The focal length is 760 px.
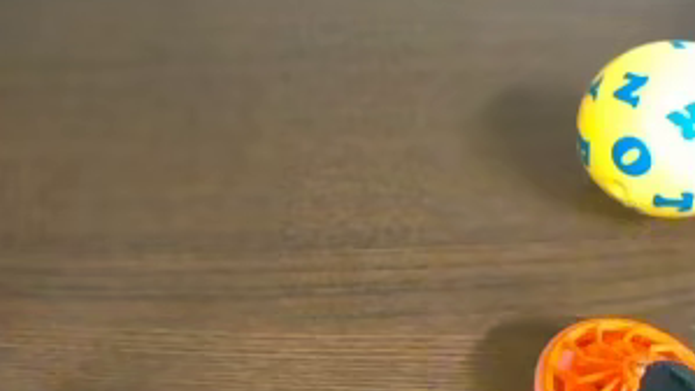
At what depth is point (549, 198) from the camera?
314 millimetres

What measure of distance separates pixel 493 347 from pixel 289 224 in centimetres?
9.4

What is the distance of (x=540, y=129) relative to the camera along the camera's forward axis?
1.123ft

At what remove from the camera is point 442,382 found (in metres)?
0.259

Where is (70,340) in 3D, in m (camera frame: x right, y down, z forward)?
(-0.103, 0.054, 0.276)

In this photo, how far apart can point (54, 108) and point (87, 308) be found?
13.3 centimetres

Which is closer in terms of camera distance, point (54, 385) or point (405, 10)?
point (54, 385)

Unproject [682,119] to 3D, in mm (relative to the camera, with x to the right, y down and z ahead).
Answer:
(112, -26, 262)

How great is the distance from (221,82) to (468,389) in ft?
0.661

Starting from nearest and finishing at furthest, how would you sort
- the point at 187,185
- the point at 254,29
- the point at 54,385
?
the point at 54,385 → the point at 187,185 → the point at 254,29

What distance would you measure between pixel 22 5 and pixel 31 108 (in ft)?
0.359

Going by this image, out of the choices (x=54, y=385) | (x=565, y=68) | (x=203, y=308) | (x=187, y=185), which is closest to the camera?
(x=54, y=385)

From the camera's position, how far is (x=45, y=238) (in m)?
0.312

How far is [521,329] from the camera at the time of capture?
0.272 m

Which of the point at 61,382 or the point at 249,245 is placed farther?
the point at 249,245

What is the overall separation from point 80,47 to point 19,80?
1.52 inches

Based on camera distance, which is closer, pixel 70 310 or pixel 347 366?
pixel 347 366

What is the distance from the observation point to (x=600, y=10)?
40.5cm

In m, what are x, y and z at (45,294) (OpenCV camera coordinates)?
(-0.119, 0.039, 0.291)

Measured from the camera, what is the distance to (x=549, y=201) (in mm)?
313

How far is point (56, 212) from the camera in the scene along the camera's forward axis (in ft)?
1.054

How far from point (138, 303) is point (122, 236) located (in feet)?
0.122

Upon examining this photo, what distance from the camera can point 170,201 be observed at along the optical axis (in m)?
0.324
